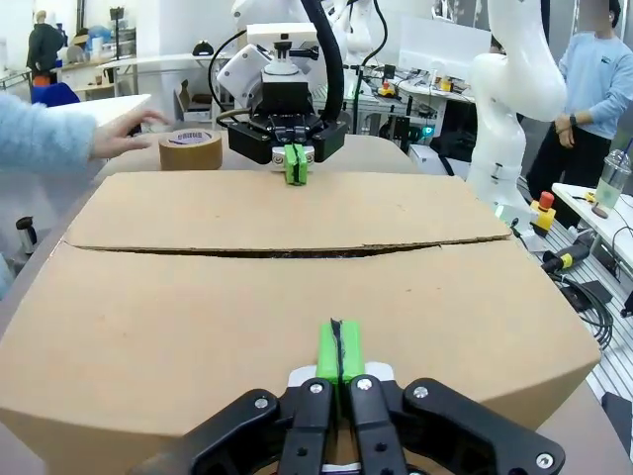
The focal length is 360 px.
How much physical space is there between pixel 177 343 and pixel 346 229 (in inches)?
5.43

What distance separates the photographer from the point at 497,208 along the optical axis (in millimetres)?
683

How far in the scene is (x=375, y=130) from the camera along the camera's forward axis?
2.210 metres

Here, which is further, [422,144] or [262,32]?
[422,144]

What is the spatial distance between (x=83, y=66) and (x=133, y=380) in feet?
13.699

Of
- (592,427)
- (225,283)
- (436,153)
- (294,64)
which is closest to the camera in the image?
(225,283)

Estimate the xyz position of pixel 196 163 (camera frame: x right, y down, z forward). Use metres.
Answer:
(-0.192, -0.137, 0.511)

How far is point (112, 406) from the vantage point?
122 millimetres

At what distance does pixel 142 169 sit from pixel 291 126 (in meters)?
0.353

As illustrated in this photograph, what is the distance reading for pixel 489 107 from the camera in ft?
2.031

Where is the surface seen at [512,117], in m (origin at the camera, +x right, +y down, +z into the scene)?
(0.381, -0.272, 0.610)

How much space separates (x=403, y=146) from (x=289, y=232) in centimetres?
211.1

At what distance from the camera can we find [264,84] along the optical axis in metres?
0.337

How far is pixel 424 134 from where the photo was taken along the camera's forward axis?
2.210m

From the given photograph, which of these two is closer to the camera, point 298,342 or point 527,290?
point 298,342

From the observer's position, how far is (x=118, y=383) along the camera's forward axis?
0.430ft

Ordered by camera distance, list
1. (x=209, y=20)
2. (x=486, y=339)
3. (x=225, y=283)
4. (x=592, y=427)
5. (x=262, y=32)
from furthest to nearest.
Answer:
(x=209, y=20)
(x=262, y=32)
(x=592, y=427)
(x=225, y=283)
(x=486, y=339)

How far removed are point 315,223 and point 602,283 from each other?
2.510ft

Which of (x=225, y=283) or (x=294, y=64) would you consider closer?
(x=225, y=283)

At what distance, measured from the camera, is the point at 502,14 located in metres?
0.480

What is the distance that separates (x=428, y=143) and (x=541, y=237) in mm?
1586

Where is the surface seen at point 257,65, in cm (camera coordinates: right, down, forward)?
(-7.5, -21.7, 37.0)

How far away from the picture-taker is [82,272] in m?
0.184
